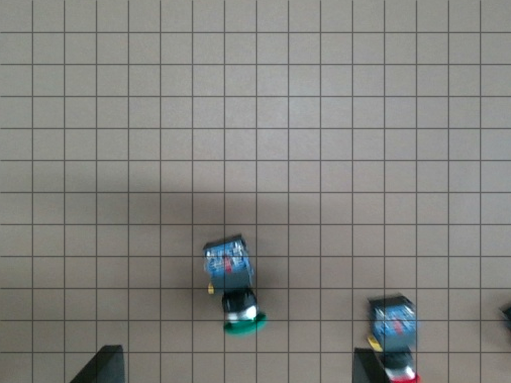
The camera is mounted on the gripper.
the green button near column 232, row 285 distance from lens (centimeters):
32.1
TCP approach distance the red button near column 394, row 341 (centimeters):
16.5
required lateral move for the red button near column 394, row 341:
right
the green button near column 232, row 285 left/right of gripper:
left
